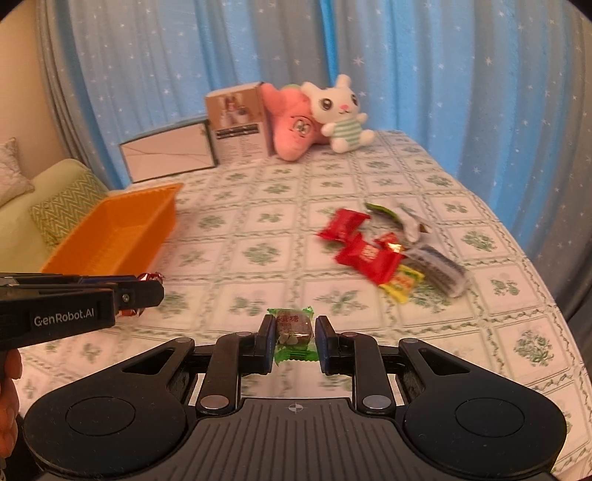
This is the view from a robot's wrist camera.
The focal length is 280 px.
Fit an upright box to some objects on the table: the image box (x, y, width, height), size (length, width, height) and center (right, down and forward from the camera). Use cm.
1. clear plastic snack package: [405, 244, 66, 54]; [8.1, 3.6, 2.2]; [16.0, 3.5, 28.3] cm

